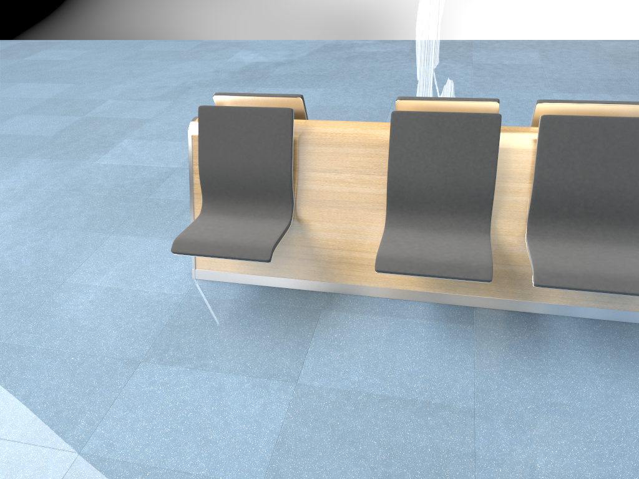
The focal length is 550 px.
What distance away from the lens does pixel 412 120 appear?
2.54 meters

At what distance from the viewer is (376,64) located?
20.9 feet

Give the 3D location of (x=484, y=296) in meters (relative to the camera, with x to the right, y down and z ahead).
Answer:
(0.81, 0.28, 2.71)

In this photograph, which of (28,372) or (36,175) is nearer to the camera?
(28,372)

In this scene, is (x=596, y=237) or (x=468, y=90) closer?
(x=596, y=237)

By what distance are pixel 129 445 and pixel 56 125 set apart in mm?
4028

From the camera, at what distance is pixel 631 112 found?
251cm

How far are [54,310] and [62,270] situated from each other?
1.25 feet

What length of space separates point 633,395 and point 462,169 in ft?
3.83

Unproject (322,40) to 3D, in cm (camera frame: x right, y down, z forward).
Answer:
(4, -268, 747)

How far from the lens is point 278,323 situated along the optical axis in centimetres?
271

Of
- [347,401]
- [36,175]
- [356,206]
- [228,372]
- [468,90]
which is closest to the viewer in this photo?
[347,401]

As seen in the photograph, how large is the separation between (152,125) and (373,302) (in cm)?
324

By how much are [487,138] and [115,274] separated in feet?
6.93

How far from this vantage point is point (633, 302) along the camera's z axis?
2.56 metres

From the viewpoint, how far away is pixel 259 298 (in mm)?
2875

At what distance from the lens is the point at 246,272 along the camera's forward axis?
2.97 meters

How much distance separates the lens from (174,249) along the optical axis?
2600mm

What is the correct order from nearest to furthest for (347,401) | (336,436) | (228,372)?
1. (336,436)
2. (347,401)
3. (228,372)

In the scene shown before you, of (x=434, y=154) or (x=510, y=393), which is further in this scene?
(x=434, y=154)

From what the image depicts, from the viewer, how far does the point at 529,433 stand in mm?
2101

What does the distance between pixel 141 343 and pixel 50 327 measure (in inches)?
20.7

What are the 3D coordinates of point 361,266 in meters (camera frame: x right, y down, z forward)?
(0.21, 0.14, 2.82)
